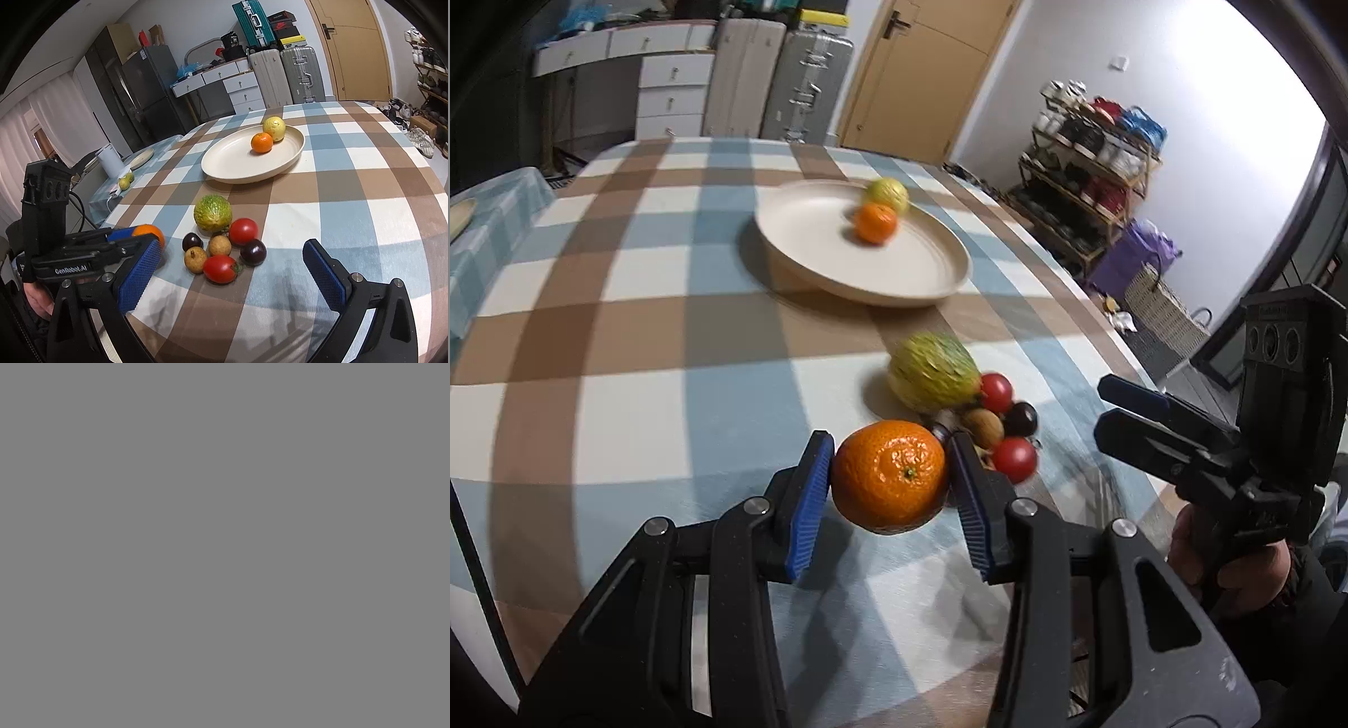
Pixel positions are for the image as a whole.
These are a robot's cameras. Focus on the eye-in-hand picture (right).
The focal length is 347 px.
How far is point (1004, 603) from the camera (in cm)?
13.6
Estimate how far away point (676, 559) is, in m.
0.063
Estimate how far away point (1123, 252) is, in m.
1.191
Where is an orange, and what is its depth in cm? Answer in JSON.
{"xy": [889, 475], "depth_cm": 10.3}
